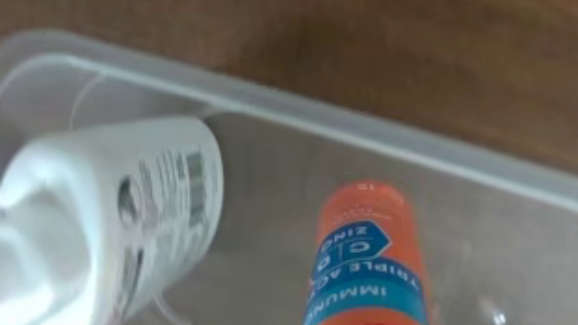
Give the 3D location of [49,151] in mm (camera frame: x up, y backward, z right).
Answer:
(3, -158, -60)

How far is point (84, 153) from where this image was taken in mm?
161

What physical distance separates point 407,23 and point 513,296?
0.116m

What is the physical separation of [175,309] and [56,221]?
12.5cm

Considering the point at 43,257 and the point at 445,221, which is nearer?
the point at 43,257

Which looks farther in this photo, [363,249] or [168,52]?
[168,52]

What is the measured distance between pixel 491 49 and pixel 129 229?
0.474ft

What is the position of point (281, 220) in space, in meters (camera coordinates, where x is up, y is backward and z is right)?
(-0.024, -0.249, -0.003)

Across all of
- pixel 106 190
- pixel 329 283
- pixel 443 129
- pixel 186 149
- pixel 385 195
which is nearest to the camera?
pixel 329 283

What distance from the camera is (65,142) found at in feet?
0.527

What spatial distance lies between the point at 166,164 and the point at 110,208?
36 millimetres

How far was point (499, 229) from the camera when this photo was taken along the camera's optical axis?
23.1 centimetres

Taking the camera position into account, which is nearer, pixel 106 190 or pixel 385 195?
pixel 385 195

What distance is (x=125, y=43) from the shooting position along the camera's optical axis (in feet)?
0.833

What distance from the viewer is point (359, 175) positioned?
0.240m

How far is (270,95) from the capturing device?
0.794 feet

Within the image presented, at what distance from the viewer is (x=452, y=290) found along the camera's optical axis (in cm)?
23.8

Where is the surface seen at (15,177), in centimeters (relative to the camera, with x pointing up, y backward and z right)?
(-0.4, -15.8, -6.9)

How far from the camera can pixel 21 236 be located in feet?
0.474

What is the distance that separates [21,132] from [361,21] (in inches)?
5.01

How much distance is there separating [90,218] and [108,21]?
122 mm

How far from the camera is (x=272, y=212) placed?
0.820ft

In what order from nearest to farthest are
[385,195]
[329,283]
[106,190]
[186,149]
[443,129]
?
[329,283], [385,195], [106,190], [186,149], [443,129]
